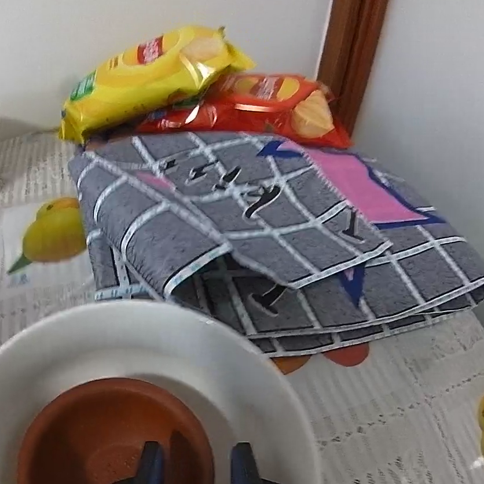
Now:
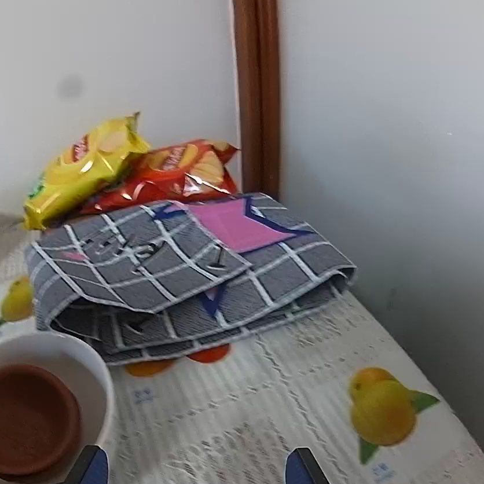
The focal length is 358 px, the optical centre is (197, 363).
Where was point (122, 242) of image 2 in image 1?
[221, 174]
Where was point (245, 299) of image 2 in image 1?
[390, 289]
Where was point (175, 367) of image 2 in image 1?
[309, 369]
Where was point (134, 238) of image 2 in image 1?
[238, 172]
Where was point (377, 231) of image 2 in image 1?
[467, 227]
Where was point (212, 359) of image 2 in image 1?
[352, 362]
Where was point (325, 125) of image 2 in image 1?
[427, 101]
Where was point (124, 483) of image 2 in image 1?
out of view
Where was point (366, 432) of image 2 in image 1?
out of view
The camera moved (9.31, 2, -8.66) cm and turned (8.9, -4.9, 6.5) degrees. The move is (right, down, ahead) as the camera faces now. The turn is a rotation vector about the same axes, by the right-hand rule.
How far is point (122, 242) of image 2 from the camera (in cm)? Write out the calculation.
In image 1: (221, 174)
Lens distortion: too large to triangulate
Estimated depth ≈ 31.5 cm
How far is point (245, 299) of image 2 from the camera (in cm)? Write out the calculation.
In image 1: (390, 289)
Lens distortion: too large to triangulate
Estimated depth ≈ 27.6 cm
